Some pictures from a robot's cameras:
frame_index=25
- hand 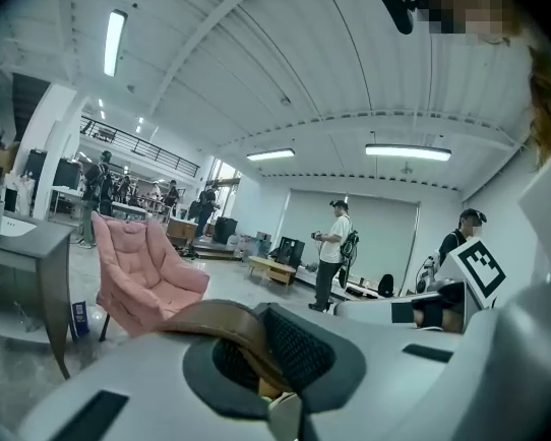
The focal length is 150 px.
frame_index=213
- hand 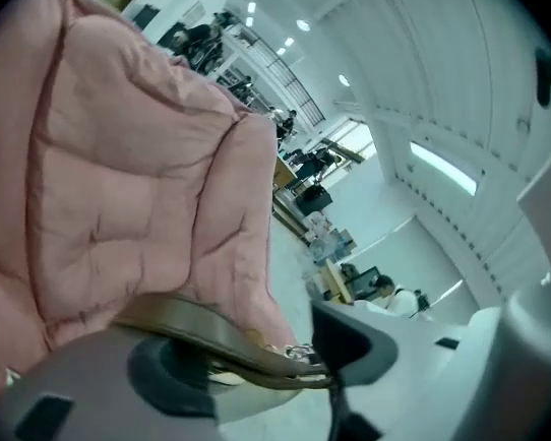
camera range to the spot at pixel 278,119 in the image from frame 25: 2.29 metres
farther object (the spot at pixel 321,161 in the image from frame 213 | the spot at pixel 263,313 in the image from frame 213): the spot at pixel 321,161 in the image from frame 213
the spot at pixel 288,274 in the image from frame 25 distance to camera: 2.64 metres
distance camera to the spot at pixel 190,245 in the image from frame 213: 0.35 metres
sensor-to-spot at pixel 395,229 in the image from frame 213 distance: 2.92 metres
